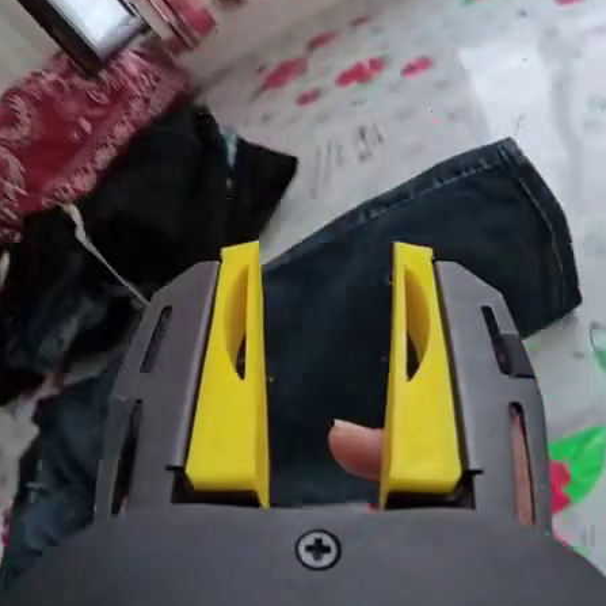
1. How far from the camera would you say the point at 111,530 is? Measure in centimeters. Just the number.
4.9
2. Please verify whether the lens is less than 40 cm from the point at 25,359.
no
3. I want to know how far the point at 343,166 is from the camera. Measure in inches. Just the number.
25.6
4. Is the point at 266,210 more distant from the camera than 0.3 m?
yes
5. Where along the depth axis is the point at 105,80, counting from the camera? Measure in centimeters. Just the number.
115.5
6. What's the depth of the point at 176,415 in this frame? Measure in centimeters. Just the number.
7.1
